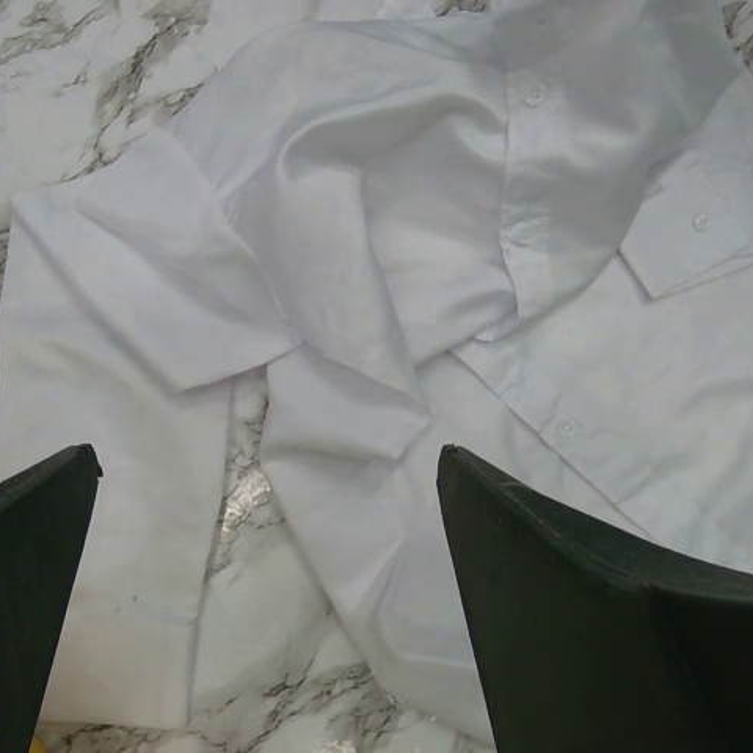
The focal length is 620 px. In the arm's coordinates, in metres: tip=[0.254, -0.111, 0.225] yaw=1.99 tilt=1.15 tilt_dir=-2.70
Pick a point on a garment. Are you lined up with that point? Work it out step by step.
Garment: at (490, 234)
Going straight down, the gripper lands at: (297, 515)
Error right in the image ≈ 0.113 m
Error up in the image ≈ 0.155 m
Image right, in the arm's axes = (cos(yaw), sin(yaw)) = (cos(1.99), sin(1.99)) = (-0.407, 0.913)
Image up, in the arm's axes = (-sin(yaw), cos(yaw)) = (-0.913, -0.407)
Move = error right × image right + error up × image up = 0.113 × (-0.407, 0.913) + 0.155 × (-0.913, -0.407) = (-0.188, 0.040) m
New position = tip + move = (0.254, -0.111) + (-0.188, 0.040) = (0.066, -0.071) m
Length of the move = √((-0.188)² + 0.040²) = 0.192 m
Lined up (within 0.02 m)? 0.192 ≥ 0.02, so no
